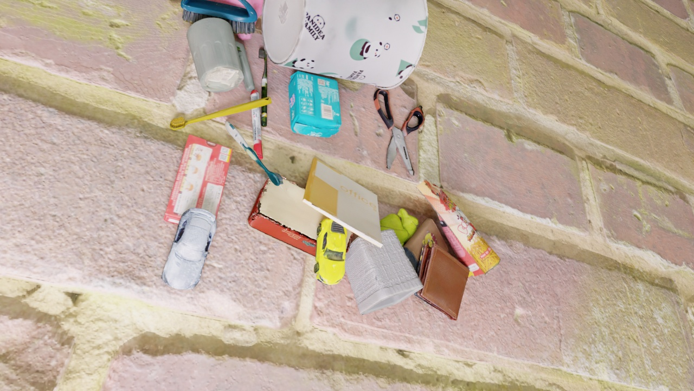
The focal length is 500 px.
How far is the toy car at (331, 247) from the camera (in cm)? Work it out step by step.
Edge pixels: (334, 221), (328, 284)
Actual size ~ 9.9 cm
Size in the image = sqrt((334 - 328)**2 + (284 - 221)**2) = 63 px
Depth = focal length * actual size / size in the image = 500 * 9.9 / 63 = 78.6 cm
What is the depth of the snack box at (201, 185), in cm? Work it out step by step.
Edge pixels: (202, 138), (177, 224)
Actual size ~ 14.3 cm
Size in the image = sqrt((202 - 177)**2 + (224 - 138)**2) = 90 px
Depth = focal length * actual size / size in the image = 500 * 14.3 / 90 = 79.4 cm
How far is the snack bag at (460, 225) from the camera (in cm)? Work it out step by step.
Edge pixels: (424, 180), (486, 273)
Actual size ~ 21.7 cm
Size in the image = sqrt((486 - 424)**2 + (273 - 180)**2) = 112 px
Depth = focal length * actual size / size in the image = 500 * 21.7 / 112 = 96.9 cm
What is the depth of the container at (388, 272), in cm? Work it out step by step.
Edge pixels: (357, 237), (383, 308)
Actual size ~ 12.7 cm
Size in the image = sqrt((383 - 357)**2 + (308 - 237)**2) = 76 px
Depth = focal length * actual size / size in the image = 500 * 12.7 / 76 = 83.6 cm
